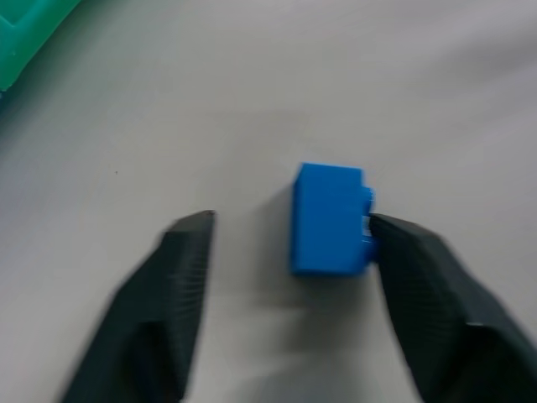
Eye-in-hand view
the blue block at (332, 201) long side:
3.3 cm
